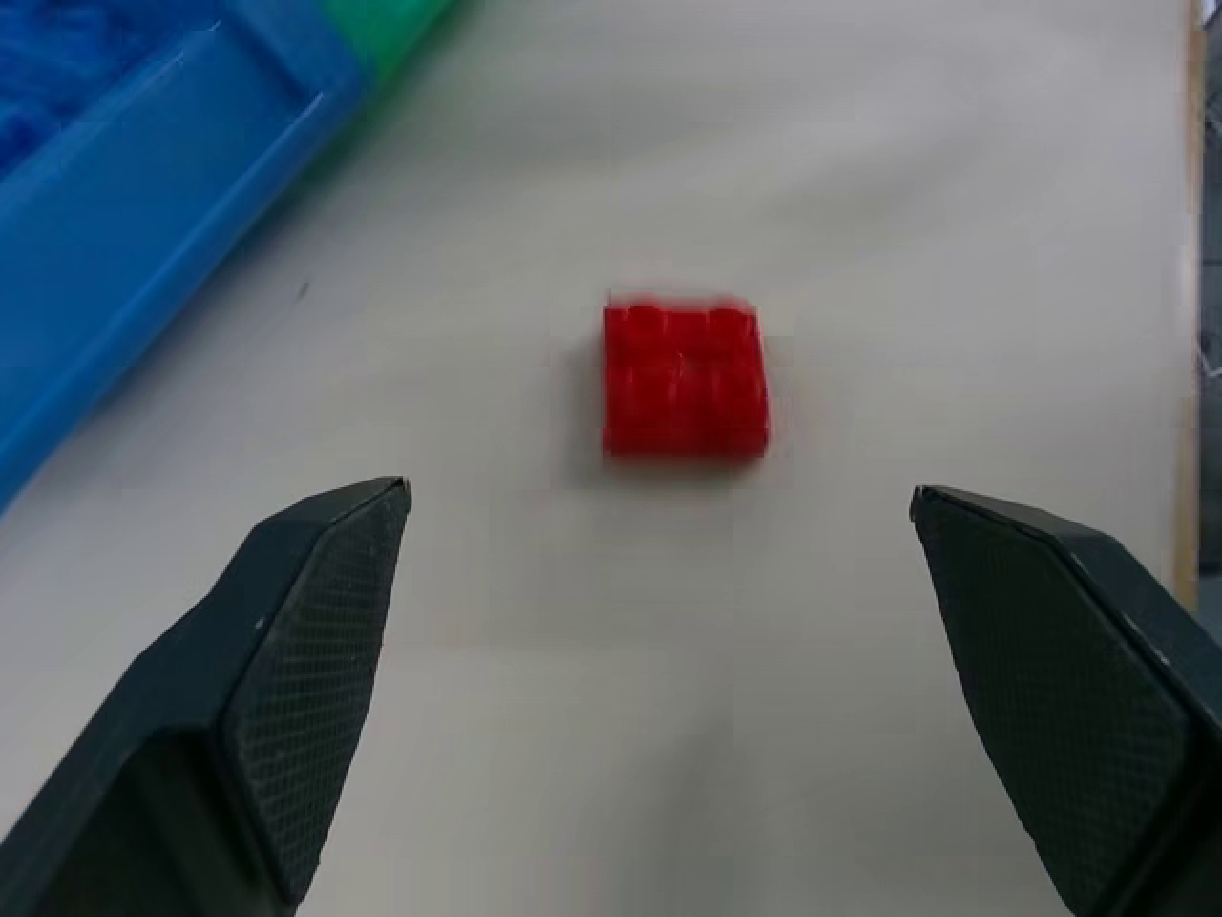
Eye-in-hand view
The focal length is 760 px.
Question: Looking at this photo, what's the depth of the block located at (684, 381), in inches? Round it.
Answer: 6

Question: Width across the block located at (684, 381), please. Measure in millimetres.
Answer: 32

